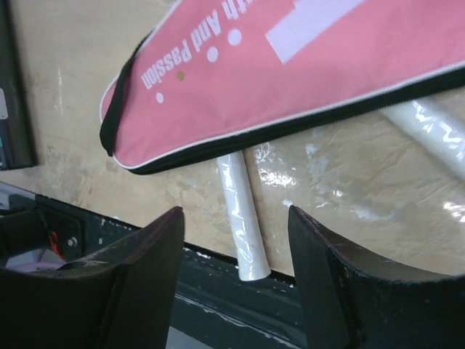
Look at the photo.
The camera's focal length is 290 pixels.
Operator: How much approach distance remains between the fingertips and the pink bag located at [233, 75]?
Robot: 0.126 metres or so.
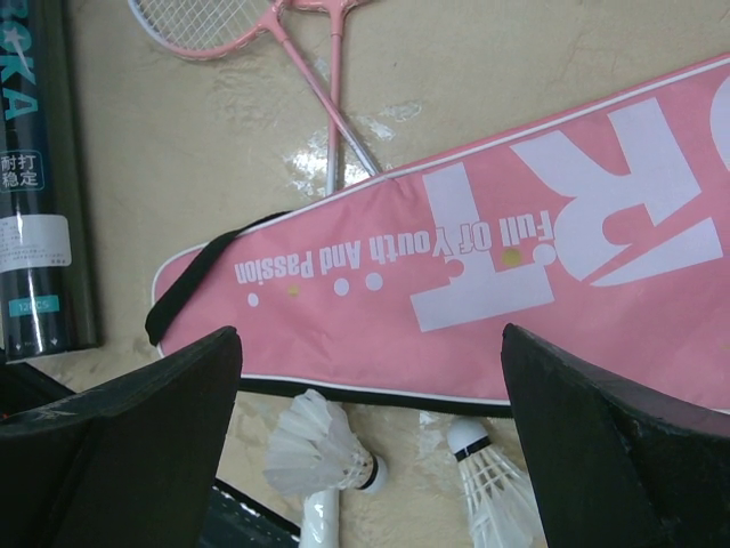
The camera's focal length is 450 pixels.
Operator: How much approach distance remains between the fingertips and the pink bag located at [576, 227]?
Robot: 0.109 metres or so.
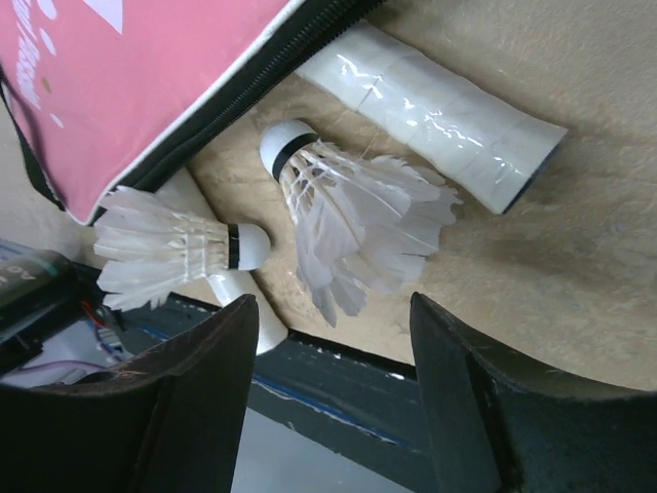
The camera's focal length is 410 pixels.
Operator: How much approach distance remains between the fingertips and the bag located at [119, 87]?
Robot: 0.086 metres or so.
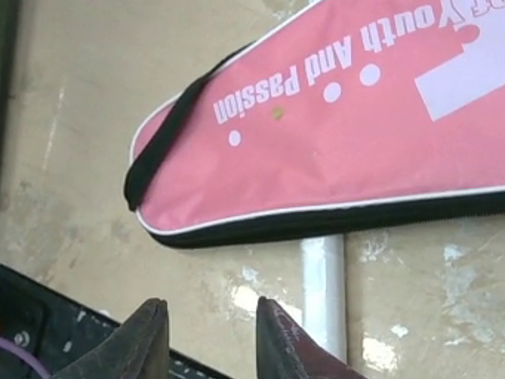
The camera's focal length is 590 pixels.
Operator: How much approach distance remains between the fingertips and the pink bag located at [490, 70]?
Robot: 0.163 metres or so.
